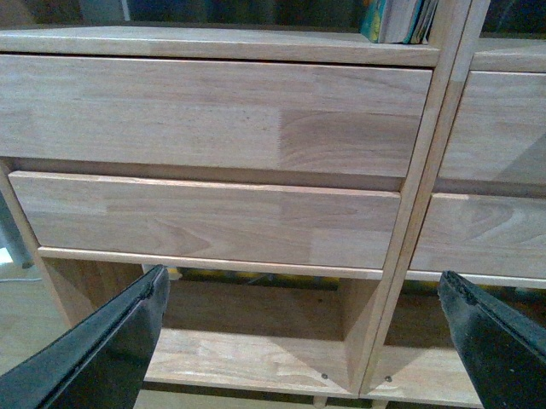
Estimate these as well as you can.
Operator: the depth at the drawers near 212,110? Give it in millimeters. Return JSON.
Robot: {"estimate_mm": 401}
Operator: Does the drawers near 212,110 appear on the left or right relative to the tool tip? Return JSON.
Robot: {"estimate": "left"}
